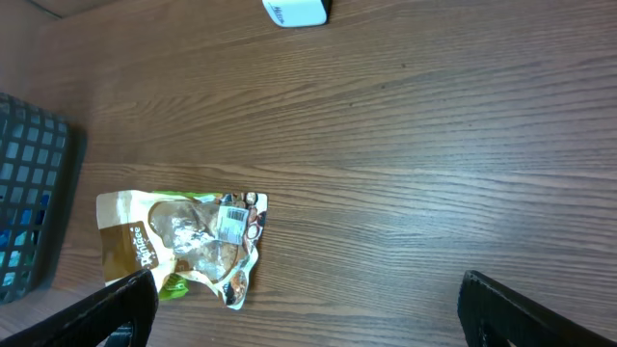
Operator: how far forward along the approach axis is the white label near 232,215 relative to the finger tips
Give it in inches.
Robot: 12.0 inches
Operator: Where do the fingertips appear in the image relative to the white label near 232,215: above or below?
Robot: below
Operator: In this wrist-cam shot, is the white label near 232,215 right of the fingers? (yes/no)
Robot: no
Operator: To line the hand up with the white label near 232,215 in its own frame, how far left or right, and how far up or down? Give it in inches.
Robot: left: 4.1 inches / down: 6.6 inches
